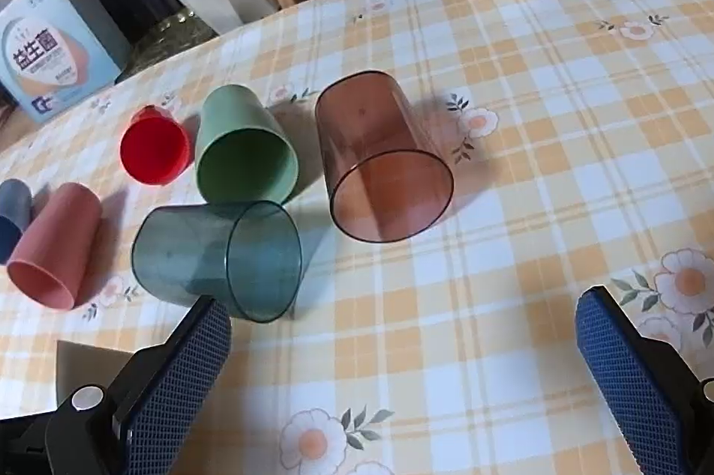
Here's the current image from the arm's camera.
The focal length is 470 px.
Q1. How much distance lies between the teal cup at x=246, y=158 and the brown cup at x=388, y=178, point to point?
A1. 14cm

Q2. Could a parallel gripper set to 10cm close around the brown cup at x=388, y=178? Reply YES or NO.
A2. YES

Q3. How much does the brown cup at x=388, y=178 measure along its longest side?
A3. 11cm

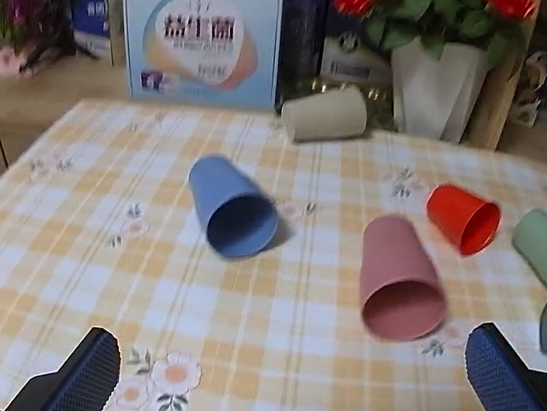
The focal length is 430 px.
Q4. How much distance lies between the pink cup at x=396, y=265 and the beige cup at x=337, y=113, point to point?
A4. 30cm

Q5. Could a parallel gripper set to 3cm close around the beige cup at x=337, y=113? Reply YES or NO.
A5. NO

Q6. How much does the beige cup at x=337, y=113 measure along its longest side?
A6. 12cm

